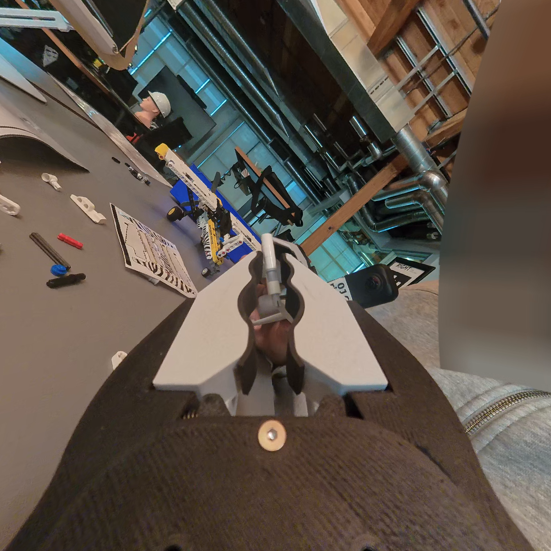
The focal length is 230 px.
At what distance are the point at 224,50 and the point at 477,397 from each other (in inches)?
254.76

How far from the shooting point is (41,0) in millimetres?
1984

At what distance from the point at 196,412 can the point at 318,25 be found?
131.23 inches

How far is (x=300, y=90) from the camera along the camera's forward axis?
4.228 meters

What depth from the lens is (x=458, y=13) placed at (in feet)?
6.906

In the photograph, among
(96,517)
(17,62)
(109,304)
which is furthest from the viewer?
(17,62)

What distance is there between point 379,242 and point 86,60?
4.704 meters

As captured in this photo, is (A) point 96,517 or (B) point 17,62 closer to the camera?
(A) point 96,517

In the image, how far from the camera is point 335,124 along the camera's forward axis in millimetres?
4061

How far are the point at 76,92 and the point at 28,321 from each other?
2.772 metres

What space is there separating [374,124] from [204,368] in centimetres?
330.0

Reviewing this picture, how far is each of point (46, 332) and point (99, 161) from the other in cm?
39.2

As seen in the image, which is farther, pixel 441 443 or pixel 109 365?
pixel 109 365

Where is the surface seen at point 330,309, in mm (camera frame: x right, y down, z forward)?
(21, 13, 90)

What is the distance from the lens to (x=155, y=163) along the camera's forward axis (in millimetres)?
2448

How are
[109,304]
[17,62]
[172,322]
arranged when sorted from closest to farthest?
[172,322] < [109,304] < [17,62]

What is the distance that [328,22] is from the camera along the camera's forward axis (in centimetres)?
225.6

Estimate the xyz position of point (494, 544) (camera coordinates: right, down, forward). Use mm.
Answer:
(35, 43, 37)

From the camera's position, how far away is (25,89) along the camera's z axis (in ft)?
1.130

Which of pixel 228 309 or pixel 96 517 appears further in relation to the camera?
pixel 228 309

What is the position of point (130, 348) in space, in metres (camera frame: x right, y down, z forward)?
(-0.094, 0.048, 0.153)

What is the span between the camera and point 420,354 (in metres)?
0.264

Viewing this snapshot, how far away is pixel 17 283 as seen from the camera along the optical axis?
12.4cm
